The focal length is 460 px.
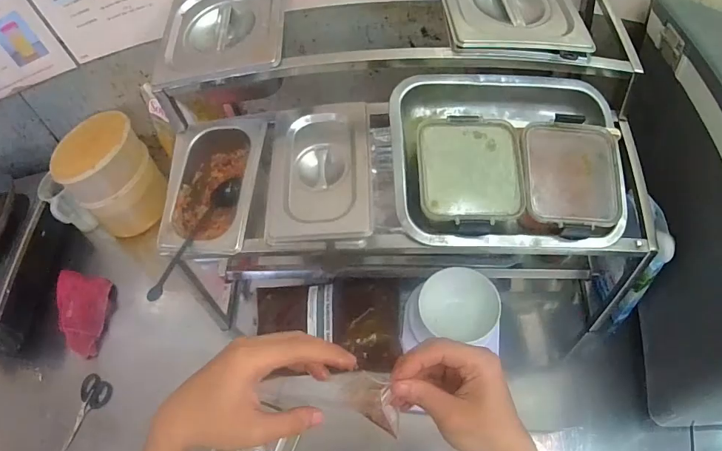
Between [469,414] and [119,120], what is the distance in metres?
0.688

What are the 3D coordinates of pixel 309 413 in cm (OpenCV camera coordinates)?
(-3.5, 13.3, 30.1)

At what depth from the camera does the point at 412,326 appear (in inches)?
24.24

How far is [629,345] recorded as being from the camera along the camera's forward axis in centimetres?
58.9

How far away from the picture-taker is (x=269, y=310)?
65.9 centimetres

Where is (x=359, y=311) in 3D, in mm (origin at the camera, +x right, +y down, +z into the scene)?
(-2, 120, 633)

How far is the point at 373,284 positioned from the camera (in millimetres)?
653

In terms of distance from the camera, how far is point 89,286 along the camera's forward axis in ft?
2.337

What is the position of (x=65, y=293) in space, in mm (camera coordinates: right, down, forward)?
(-534, 107, 695)

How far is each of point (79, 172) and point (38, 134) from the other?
256 mm

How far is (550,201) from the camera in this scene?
428 millimetres

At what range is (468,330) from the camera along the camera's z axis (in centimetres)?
58.2

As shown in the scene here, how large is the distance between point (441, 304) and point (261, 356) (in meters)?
0.335

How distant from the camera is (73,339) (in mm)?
646

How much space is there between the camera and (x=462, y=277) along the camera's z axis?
0.583m

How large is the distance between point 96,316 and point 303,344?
0.561 m
